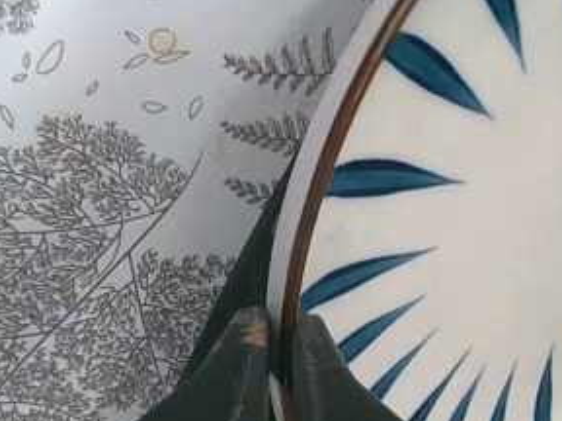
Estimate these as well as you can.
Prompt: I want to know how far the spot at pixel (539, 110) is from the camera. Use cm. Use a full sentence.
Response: The distance from the camera to the spot at pixel (539, 110) is 17.1 cm.

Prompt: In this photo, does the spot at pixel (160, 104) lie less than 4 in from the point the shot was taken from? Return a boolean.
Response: False

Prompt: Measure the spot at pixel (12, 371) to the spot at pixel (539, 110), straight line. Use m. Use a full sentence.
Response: The actual distance between the spot at pixel (12, 371) and the spot at pixel (539, 110) is close to 0.172 m.

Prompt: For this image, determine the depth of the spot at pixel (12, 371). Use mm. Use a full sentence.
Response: Relative to the camera, the spot at pixel (12, 371) sits at a depth of 237 mm.

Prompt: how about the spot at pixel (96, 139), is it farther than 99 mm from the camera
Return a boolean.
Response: True

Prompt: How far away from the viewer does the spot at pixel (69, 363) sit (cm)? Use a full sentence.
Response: The camera is separated from the spot at pixel (69, 363) by 24.1 cm.

